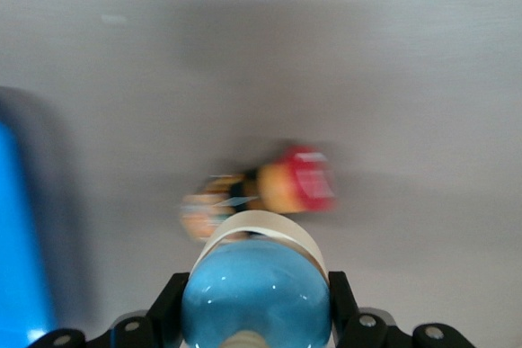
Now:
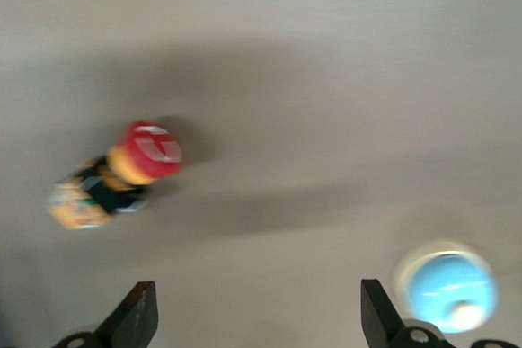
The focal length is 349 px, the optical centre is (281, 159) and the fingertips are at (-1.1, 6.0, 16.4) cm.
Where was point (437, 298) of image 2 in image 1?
out of view
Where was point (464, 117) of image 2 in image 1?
out of view
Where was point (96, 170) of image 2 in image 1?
[242, 189]
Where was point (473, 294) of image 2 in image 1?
out of view
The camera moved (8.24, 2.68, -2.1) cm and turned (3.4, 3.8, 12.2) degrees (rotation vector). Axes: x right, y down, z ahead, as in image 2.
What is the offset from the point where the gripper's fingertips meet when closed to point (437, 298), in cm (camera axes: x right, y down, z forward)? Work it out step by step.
Match in image 1: out of view, so can't triangulate
Estimated depth ≈ 23.6 cm
Right of the camera ≈ 10.7 cm
Down from the camera ≈ 9.5 cm
Offset = (right, down, depth) − fingertips = (10.7, 9.5, 23.6) − (-1.1, 6.0, 16.4) = (11.8, 3.5, 7.2) cm
Between the fingers? no
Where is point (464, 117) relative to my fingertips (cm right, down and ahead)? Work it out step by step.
Match in image 1: out of view, so can't triangulate
Estimated depth ≈ 22.8 cm
Right of the camera ≈ 12.1 cm
Down from the camera ≈ -2.8 cm
Offset = (right, down, depth) − fingertips = (12.1, -2.8, 22.8) − (-1.1, 6.0, 16.4) = (13.2, -8.8, 6.4) cm
Between the fingers? no
